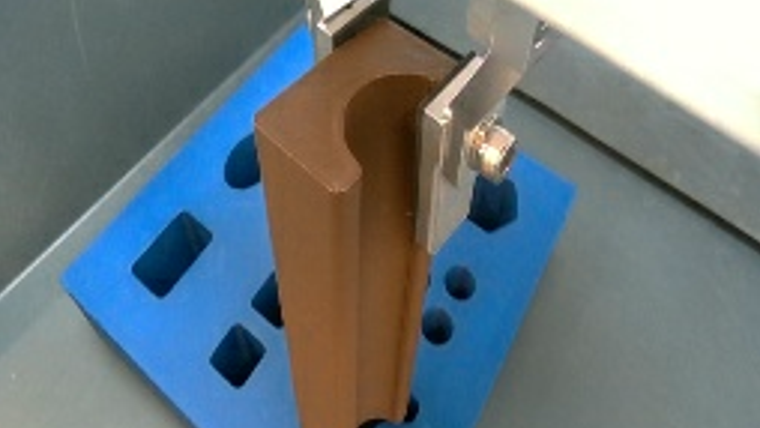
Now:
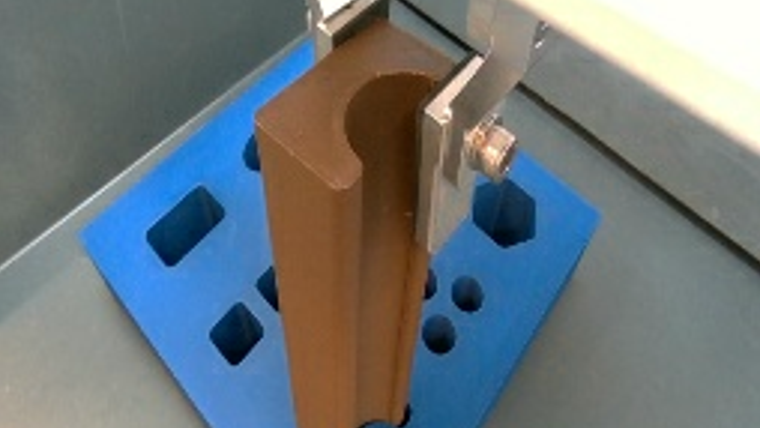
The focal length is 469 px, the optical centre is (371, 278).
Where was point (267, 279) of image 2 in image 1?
[264, 297]
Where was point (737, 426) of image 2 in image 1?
[713, 373]
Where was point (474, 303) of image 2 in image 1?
[466, 291]
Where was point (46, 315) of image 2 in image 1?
[27, 364]
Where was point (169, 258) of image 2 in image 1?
[158, 289]
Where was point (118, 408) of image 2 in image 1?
out of view
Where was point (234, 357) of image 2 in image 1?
[238, 379]
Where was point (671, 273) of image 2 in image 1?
[642, 238]
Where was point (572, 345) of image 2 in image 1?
[558, 319]
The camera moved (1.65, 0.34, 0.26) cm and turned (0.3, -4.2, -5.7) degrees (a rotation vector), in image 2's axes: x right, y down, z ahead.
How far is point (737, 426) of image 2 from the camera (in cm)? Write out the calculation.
Same point in image 1: (713, 373)
Lens distortion: small, but non-square pixels can throw off triangulation
Estimated depth ≈ 28.9 cm
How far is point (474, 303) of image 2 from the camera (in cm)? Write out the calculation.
Same point in image 1: (466, 291)
Lens distortion: small
Without the rotation = (466, 291) rotated by (-0.3, 4.2, 5.7) degrees = (500, 305)
Shift in x = 500 − 474 = 26 px
Pixels from centre = 500 − 371 = 129 px
Depth = (focal length × move right − pixels from centre × move ahead) ÷ shift = (469 × 1.65 − 129 × 0.26) ÷ 26 = (773.85 − 33.54) ÷ 26 = 740.31 ÷ 26 = 28.5 cm
